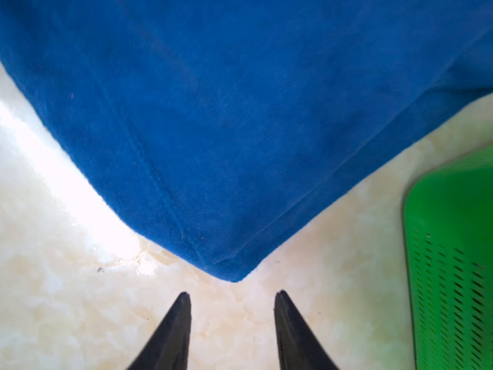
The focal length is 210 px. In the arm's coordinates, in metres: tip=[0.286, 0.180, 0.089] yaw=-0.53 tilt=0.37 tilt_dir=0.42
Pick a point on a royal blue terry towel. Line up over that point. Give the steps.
Royal blue terry towel: pixel (222, 112)
Going straight down, the gripper lands at: (209, 239)
Gap right in the image ~ 0.008 m
Gap up in the image ~ 0.088 m
Image right, in the arm's axes = (cos(yaw), sin(yaw)) = (cos(-0.53), sin(-0.53)) = (0.863, -0.506)
Image up, in the arm's axes = (-sin(yaw), cos(yaw)) = (0.506, 0.863)
Move = gap right * image right + gap up * image up = 0.008 * (0.863, -0.506) + 0.088 * (0.506, 0.863) = (0.051, 0.072) m
Target = tip + move = (0.286, 0.180) + (0.051, 0.072) = (0.337, 0.252) m
Length of the move = sqrt(0.051**2 + 0.072**2) = 0.088 m
Lined up already (within 0.02 m)? 0.088 >= 0.02, so no
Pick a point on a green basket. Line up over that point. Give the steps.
Green basket: pixel (466, 206)
Going straight down, the gripper lands at: (209, 239)
Gap right in the image ~ 0.177 m
Gap up in the image ~ 0.027 m
Image right, in the arm's axes = (cos(yaw), sin(yaw)) = (cos(-0.53), sin(-0.53)) = (0.863, -0.506)
Image up, in the arm's axes = (-sin(yaw), cos(yaw)) = (0.506, 0.863)
Move = gap right * image right + gap up * image up = 0.177 * (0.863, -0.506) + 0.027 * (0.506, 0.863) = (0.166, -0.066) m
Target = tip + move = (0.286, 0.180) + (0.166, -0.066) = (0.452, 0.114) m
Length of the move = sqrt(0.166**2 + (-0.066)**2) = 0.179 m
Lined up already (within 0.02 m)? 0.179 >= 0.02, so no
